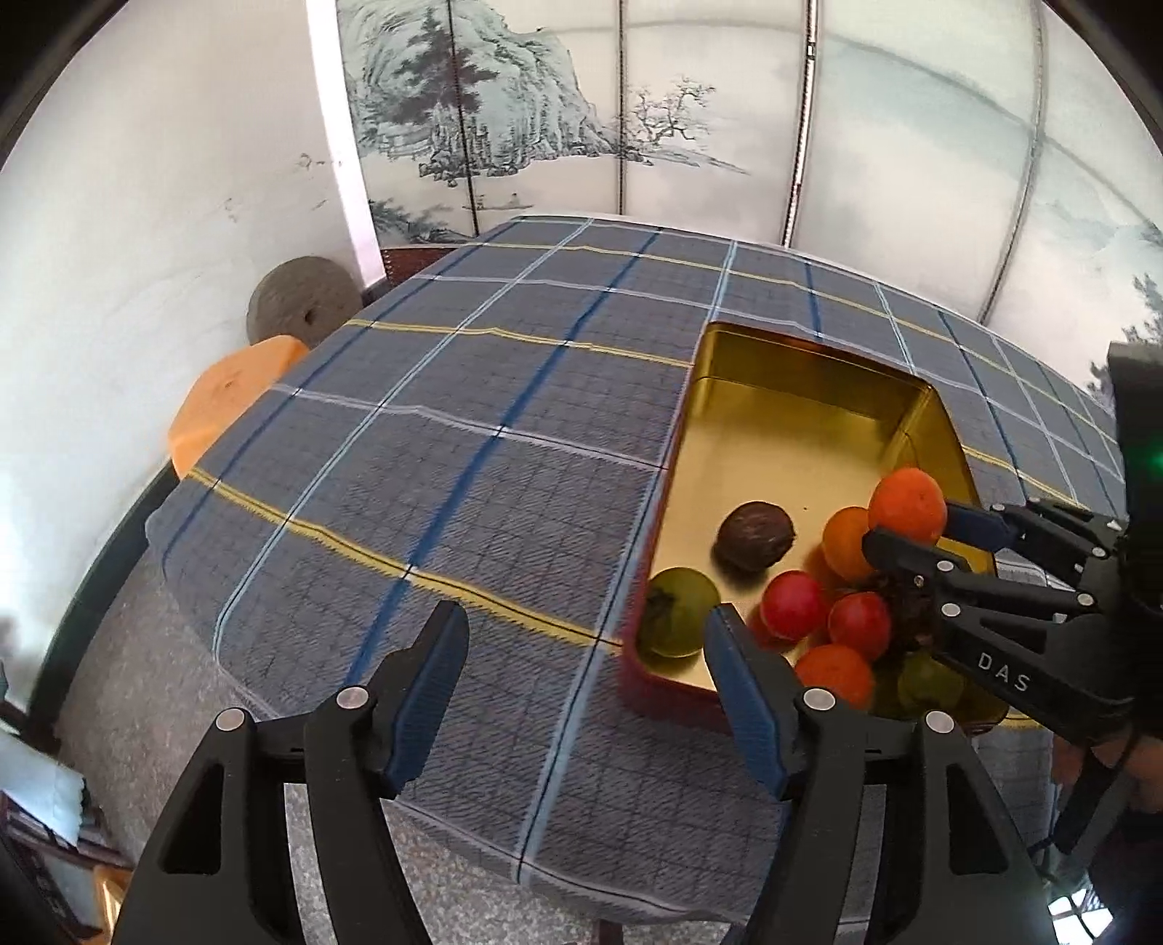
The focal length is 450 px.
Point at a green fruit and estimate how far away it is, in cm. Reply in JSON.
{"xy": [680, 595], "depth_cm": 16.7}
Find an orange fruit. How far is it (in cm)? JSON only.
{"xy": [906, 503], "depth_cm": 15.5}
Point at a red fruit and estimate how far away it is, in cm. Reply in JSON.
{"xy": [858, 621], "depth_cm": 16.3}
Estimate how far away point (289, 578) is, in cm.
21.1
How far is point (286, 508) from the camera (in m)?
0.244
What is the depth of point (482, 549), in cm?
22.2
